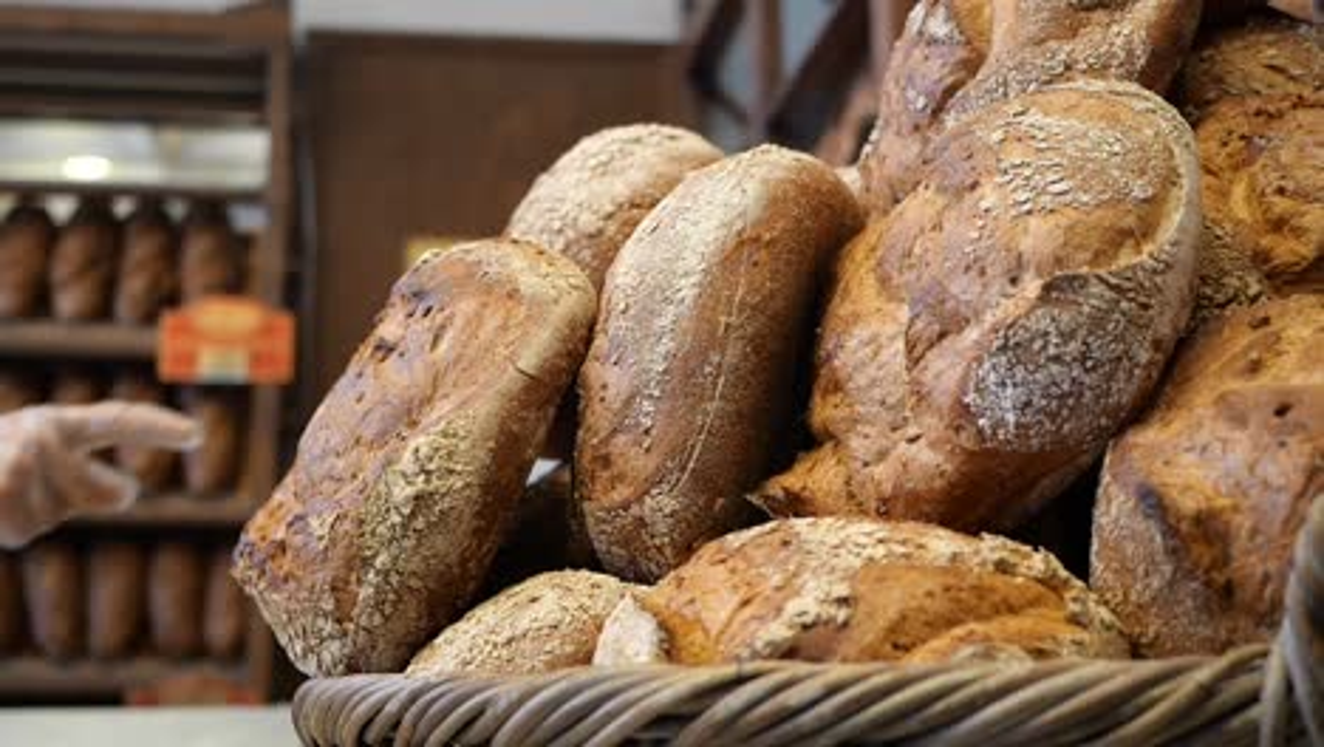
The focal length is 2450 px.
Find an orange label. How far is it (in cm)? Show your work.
Pixel: (224, 343)
Edge pixels: (157, 343), (292, 343)
Span in pixels = 292 − 157 = 135 px
Actual span ≈ 17.6 cm
Depth = focal length × actual span / span in pixels = 2450 × 17.6 / 135 = 319.4 cm
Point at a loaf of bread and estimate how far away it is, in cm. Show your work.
Pixel: (861, 598)
Edge pixels: (612, 615), (1093, 598)
Span in pixels = √((1093 − 612)² + (615 − 598)²) = 481 px
Actual span ≈ 27.3 cm
Depth = focal length × actual span / span in pixels = 2450 × 27.3 / 481 = 139.1 cm
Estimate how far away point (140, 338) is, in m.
3.260
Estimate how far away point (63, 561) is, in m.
3.226
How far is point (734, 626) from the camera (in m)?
1.384
